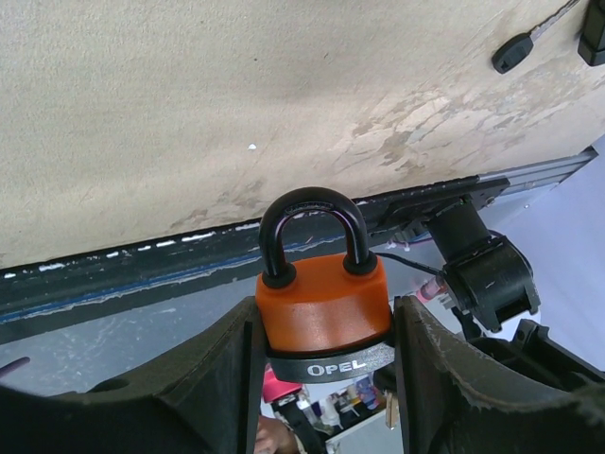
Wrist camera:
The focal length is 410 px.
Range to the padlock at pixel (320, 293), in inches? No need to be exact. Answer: Approx. 5 in
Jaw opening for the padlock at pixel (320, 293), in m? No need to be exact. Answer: Approx. 0.04 m
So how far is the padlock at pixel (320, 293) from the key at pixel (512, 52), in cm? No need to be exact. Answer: Approx. 23 cm
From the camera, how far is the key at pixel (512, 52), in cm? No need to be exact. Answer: Approx. 27 cm
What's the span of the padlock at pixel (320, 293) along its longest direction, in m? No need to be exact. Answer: Approx. 0.06 m
